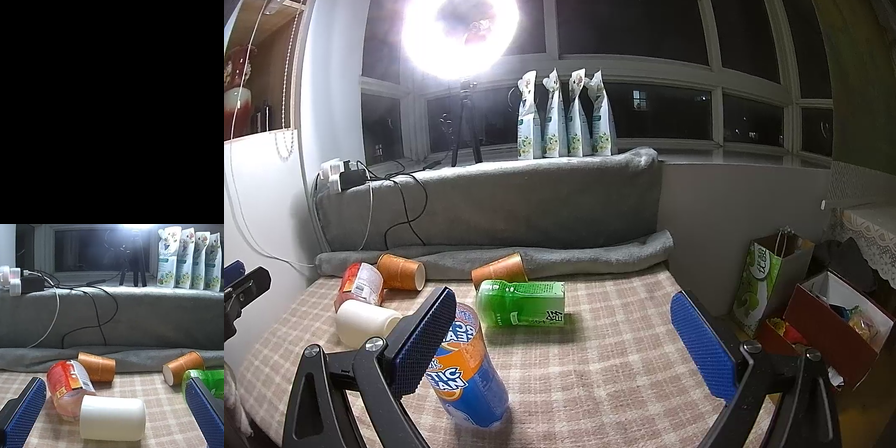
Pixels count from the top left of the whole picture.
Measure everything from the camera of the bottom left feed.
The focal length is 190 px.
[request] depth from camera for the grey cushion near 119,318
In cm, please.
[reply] about 49.6 cm
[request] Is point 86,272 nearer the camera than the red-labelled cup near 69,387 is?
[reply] no
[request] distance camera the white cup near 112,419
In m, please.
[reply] about 0.264 m
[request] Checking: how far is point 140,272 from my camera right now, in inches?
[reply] about 21.8 in
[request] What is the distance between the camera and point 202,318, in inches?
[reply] about 19.8 in
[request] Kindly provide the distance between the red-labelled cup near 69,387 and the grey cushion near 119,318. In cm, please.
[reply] about 24.6 cm
